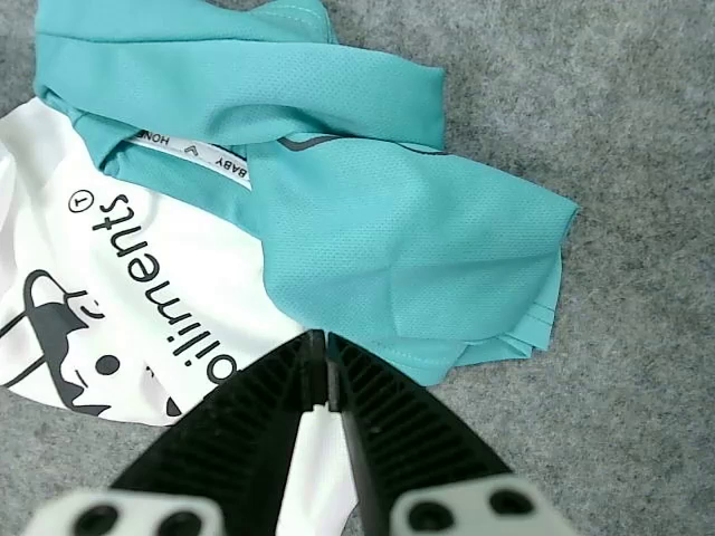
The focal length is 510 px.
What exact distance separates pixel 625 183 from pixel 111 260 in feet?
0.773

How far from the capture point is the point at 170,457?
85mm

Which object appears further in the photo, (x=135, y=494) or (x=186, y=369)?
(x=186, y=369)

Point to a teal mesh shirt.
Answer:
(391, 223)

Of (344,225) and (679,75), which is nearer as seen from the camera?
(344,225)

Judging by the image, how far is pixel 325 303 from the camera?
0.647 ft

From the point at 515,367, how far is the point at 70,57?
0.810ft

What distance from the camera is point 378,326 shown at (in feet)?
0.690

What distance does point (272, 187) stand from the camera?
20.4cm

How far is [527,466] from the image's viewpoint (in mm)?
268

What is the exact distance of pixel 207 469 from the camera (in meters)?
0.083

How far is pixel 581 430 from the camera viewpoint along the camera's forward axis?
26.3 centimetres

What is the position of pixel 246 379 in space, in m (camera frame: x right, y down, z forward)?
(-0.021, 0.025, 0.110)

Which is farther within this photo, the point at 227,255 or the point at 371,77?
the point at 227,255

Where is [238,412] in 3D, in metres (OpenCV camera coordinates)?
(-0.020, 0.029, 0.098)

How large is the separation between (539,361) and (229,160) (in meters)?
0.180

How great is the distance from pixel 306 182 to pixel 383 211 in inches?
1.32

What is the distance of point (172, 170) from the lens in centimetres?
22.0
